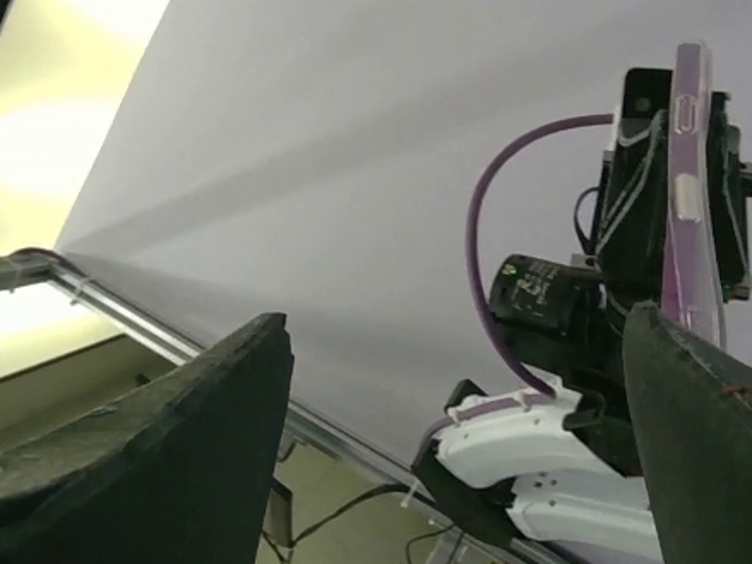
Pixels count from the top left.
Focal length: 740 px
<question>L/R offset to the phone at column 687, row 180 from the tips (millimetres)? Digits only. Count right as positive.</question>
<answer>+65</answer>
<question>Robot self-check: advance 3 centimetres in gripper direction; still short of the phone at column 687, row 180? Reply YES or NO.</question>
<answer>YES</answer>
